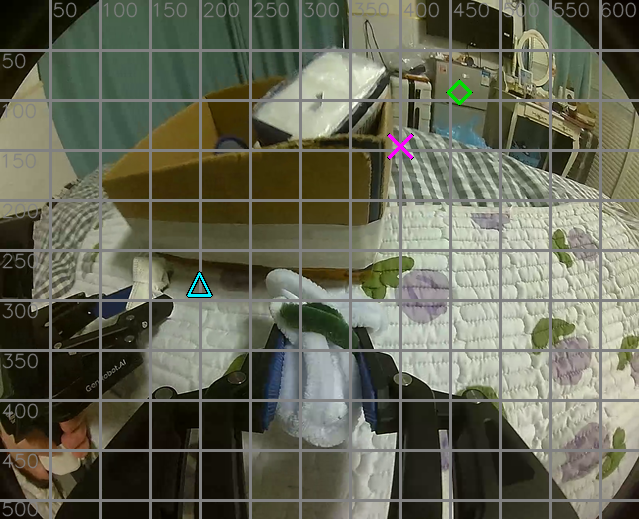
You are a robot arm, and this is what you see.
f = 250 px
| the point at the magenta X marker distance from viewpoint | 27.8 cm |
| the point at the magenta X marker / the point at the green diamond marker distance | 142.4 cm |
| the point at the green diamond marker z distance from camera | 104.2 cm |
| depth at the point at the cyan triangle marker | 19.6 cm |
